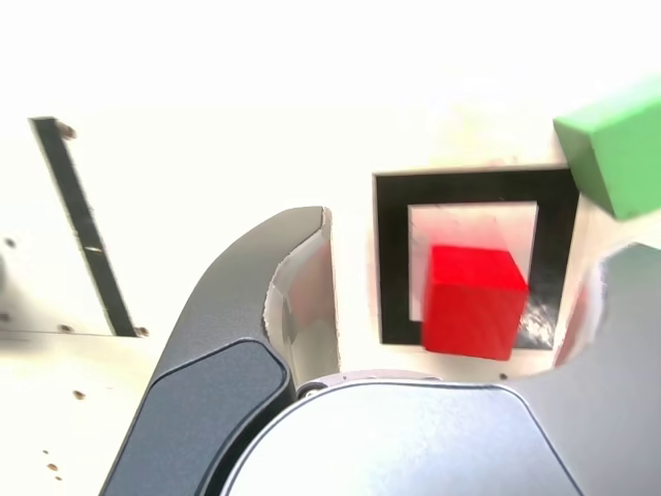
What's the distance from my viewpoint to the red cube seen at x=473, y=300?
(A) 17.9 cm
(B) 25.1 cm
A
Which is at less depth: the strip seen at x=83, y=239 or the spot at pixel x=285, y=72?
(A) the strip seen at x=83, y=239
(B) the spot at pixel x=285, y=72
B
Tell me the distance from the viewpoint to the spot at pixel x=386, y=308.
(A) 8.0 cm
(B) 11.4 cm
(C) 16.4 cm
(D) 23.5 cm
D
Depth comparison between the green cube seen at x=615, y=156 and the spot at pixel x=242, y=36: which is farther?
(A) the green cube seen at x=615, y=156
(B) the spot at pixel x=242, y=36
B
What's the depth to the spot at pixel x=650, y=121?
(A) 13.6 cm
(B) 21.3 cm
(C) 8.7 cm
A
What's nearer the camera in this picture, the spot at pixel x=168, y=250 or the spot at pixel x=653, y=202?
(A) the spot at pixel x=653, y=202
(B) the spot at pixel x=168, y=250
A
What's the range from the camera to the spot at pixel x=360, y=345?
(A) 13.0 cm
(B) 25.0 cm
B
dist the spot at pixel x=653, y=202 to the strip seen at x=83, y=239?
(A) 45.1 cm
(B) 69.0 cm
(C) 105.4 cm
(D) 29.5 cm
D
